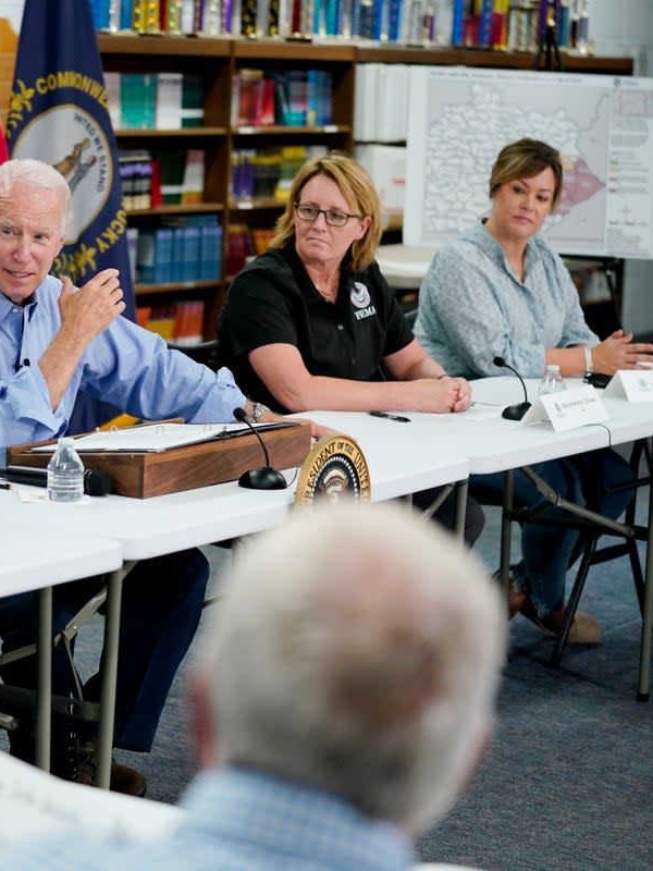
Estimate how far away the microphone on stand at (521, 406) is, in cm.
388.7
